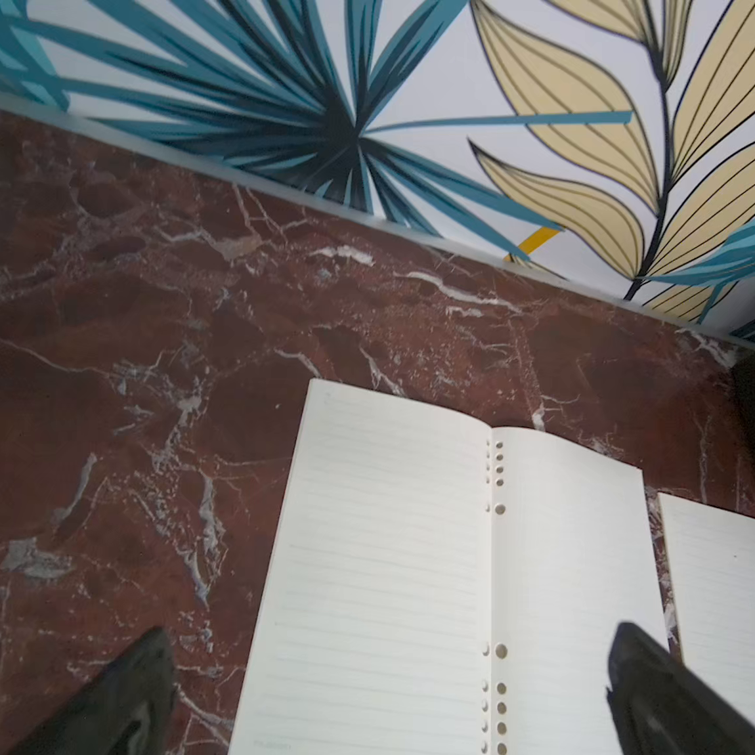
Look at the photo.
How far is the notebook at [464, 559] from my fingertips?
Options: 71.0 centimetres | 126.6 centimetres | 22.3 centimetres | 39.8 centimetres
22.3 centimetres
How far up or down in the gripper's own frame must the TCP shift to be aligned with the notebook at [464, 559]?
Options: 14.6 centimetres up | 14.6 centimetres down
14.6 centimetres down
